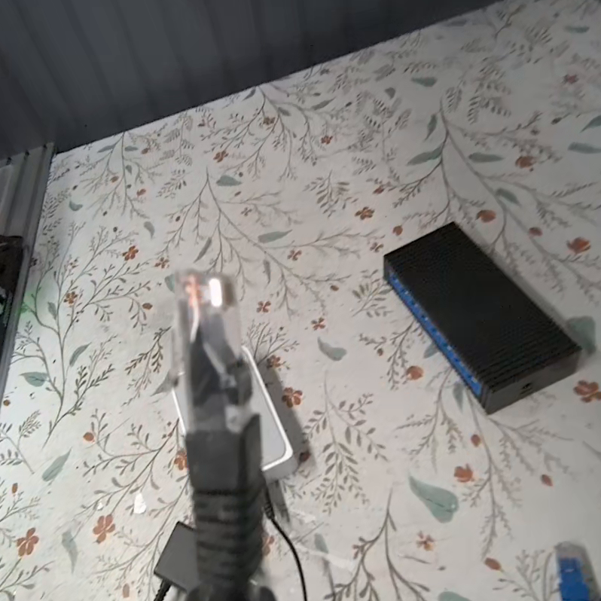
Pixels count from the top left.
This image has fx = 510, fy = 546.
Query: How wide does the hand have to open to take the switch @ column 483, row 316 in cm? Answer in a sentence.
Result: The true width of the switch @ column 483, row 316 is 7.2 cm.
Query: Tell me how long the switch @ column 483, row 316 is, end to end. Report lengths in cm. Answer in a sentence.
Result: The length of the switch @ column 483, row 316 is about 14.1 cm.
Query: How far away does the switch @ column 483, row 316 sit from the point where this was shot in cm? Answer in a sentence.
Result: The switch @ column 483, row 316 sits 36.2 cm from the camera.
